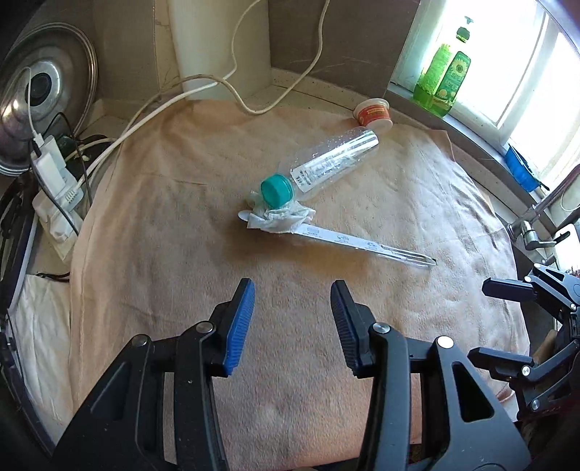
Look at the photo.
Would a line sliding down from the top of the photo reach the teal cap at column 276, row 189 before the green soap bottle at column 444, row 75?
No.

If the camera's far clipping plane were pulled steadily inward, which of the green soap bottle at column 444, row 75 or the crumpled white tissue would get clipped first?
The green soap bottle.

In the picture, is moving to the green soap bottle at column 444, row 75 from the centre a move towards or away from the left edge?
Away from.

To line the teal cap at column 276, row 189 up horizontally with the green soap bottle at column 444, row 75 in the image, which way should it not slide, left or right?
Left.

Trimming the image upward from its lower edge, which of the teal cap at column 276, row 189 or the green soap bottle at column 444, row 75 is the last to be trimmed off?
The green soap bottle.

